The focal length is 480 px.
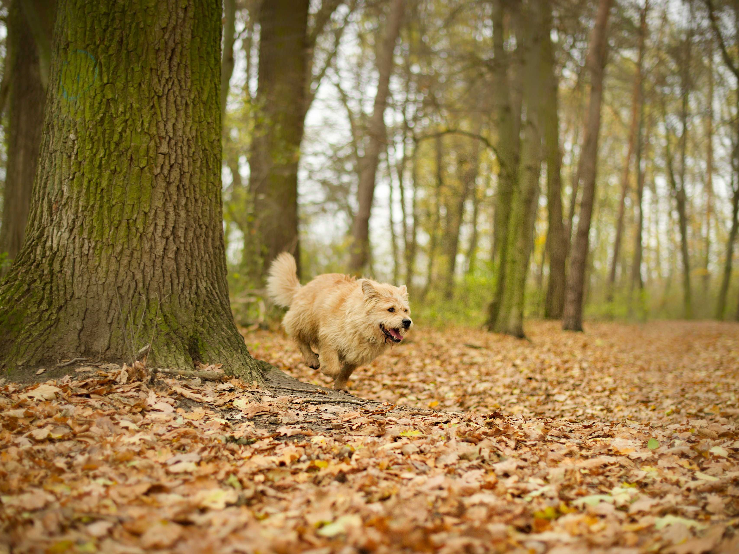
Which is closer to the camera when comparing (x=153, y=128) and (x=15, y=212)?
(x=153, y=128)

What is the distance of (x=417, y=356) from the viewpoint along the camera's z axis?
8.77 m

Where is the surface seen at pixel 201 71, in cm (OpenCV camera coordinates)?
(-157, -192, 455)

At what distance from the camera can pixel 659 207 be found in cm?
3743

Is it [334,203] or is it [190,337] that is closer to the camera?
[190,337]

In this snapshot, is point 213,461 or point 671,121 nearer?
point 213,461

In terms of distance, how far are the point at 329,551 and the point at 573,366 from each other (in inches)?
288

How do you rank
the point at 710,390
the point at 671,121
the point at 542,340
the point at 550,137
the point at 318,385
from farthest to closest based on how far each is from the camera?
1. the point at 671,121
2. the point at 550,137
3. the point at 542,340
4. the point at 710,390
5. the point at 318,385

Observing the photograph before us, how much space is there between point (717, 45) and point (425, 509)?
16.2 metres

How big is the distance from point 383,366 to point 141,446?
5165mm

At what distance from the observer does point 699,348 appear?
1143 centimetres

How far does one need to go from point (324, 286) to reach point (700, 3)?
14756mm

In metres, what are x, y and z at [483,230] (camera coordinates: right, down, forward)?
(6.93, -2.86, 29.38)

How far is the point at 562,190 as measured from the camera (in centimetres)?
2667

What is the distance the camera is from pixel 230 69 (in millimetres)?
8164

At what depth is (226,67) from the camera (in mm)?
8110

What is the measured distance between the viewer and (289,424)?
12.1 ft

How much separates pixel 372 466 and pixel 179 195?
2.95 meters

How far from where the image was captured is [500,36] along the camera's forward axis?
14.0 metres

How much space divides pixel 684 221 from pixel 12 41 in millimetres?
25551

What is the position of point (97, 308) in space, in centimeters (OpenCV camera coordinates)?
(-228, 26, 410)

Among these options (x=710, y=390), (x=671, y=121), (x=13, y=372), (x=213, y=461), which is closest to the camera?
(x=213, y=461)

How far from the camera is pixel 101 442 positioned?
3000 millimetres
